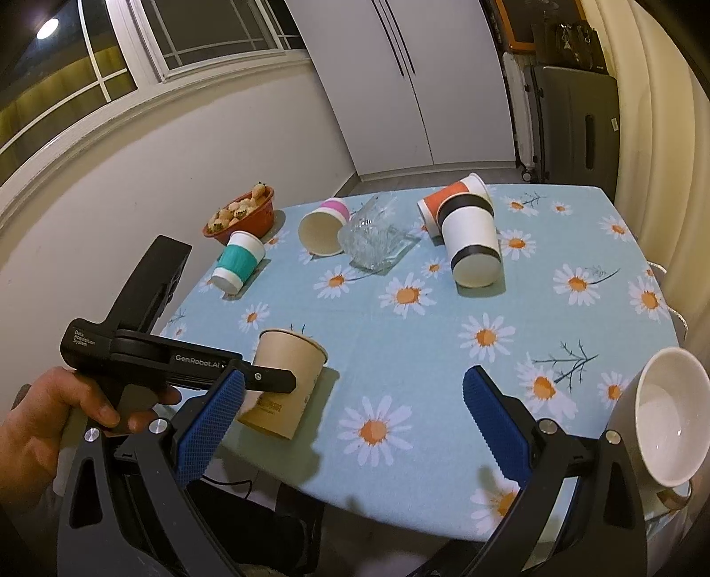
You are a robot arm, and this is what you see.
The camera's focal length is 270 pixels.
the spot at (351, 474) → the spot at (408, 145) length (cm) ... 164
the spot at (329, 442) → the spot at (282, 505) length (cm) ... 44
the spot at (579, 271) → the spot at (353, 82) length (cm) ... 155
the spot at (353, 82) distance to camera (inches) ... 47
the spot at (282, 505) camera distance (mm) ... 462
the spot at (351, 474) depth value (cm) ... 19
